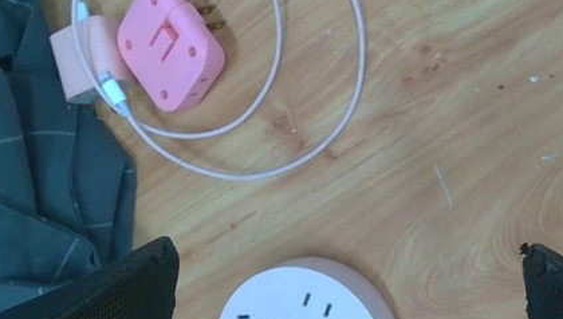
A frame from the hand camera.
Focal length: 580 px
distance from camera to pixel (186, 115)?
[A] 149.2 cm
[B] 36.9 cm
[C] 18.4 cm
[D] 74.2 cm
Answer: [B]
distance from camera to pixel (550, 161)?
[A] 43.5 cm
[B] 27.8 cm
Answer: [B]
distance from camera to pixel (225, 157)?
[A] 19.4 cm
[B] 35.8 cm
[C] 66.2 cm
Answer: [B]
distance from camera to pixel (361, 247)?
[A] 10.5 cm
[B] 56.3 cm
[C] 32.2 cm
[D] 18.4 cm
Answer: [C]
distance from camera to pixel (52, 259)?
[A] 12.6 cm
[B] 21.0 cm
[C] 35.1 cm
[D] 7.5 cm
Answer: [C]
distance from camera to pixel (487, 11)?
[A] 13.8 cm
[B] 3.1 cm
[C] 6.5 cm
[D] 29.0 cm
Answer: [D]
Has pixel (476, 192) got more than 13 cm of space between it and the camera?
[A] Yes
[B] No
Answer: [A]
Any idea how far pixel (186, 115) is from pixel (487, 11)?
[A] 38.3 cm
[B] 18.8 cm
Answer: [B]
